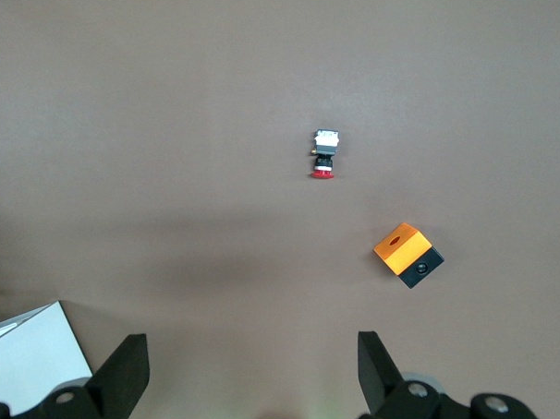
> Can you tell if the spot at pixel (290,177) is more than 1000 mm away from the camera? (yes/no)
no
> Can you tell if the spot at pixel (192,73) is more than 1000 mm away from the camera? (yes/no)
no
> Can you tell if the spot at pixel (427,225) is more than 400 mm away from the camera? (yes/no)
yes
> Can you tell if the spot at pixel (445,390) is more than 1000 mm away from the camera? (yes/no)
no
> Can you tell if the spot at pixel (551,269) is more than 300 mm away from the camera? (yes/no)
yes
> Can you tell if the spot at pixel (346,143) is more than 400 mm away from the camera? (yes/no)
yes
